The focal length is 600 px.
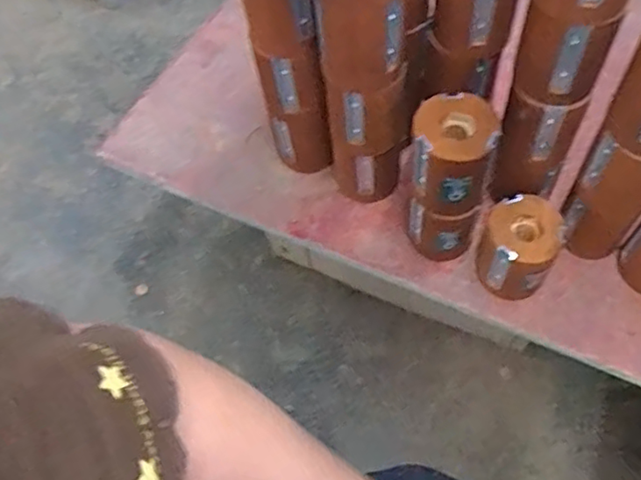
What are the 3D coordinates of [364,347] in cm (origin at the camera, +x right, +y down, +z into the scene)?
(8.4, 19.7, 109.7)

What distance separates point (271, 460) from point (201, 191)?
492 mm

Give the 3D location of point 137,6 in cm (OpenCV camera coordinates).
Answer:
(-45.9, -59.6, 156.9)

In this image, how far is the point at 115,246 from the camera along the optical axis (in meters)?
1.27

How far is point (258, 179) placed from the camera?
29.69 inches

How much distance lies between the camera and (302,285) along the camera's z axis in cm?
117.4

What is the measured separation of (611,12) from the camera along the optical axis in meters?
0.44

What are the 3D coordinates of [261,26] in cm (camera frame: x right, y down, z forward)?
(-5.3, -20.2, 56.9)

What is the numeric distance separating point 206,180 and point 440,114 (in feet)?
1.11

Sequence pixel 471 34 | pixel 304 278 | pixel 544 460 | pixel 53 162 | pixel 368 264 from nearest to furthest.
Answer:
pixel 471 34
pixel 368 264
pixel 544 460
pixel 304 278
pixel 53 162

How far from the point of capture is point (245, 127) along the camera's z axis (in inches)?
31.41

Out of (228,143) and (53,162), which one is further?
(53,162)

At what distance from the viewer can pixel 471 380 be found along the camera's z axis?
1.04m

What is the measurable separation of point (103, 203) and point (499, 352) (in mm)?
880

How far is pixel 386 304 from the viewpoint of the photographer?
111.0 centimetres

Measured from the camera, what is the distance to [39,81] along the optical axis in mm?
1492

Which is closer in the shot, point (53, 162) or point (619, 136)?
point (619, 136)

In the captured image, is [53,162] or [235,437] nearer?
[235,437]

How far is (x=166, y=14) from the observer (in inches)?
61.24

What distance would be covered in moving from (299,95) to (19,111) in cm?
108.9

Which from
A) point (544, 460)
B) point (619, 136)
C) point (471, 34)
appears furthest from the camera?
point (544, 460)

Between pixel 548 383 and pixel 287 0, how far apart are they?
787 mm

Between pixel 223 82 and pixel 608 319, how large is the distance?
0.59 m
